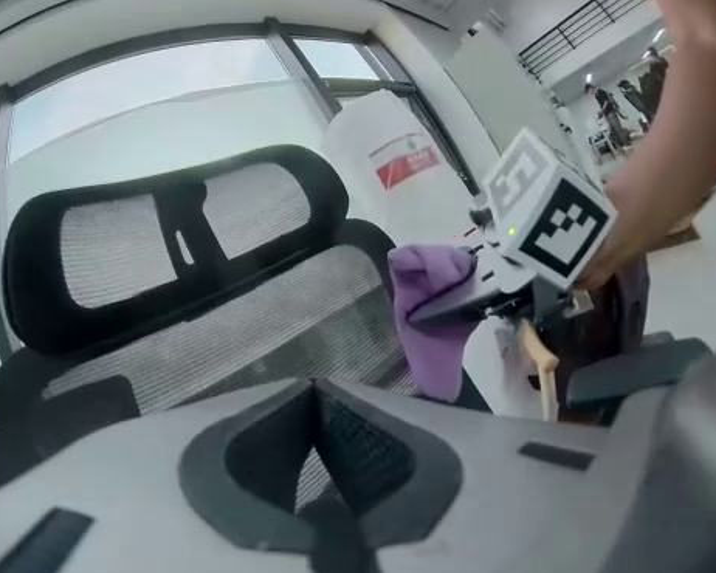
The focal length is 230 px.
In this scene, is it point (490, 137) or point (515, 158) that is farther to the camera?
point (490, 137)

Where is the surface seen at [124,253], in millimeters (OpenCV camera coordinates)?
(-220, -27, 153)

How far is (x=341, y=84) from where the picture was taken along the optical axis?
3.681 ft

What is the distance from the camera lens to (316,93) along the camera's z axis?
1.002 metres

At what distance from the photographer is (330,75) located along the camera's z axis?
120.6 cm

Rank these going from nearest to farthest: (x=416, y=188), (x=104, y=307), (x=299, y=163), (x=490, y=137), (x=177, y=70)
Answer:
1. (x=104, y=307)
2. (x=299, y=163)
3. (x=416, y=188)
4. (x=177, y=70)
5. (x=490, y=137)

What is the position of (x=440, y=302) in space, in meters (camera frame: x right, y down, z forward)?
(0.078, 0.016, 0.223)

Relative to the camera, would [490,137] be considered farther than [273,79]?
Yes

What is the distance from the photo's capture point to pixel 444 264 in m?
0.215

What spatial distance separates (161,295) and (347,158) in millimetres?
558

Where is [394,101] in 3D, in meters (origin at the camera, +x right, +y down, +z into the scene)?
(0.122, -0.500, 0.534)

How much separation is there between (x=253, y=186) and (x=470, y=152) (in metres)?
1.807

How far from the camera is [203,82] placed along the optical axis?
75.7 centimetres

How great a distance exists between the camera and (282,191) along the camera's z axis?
27.1 cm

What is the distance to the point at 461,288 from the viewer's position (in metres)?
0.214

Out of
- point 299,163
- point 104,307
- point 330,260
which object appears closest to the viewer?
point 104,307

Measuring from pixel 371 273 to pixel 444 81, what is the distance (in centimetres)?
182.8

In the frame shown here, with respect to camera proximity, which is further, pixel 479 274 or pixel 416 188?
pixel 416 188

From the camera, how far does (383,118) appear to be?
51.6 centimetres

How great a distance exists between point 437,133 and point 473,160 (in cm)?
32.9

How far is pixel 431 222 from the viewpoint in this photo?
55.5 cm

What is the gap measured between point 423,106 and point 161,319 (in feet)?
6.789

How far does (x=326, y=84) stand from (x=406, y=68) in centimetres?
91.4
